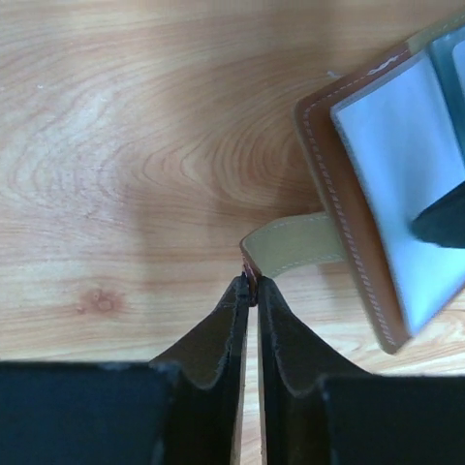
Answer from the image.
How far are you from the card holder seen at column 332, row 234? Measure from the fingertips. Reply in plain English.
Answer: Close to 3.6 cm.
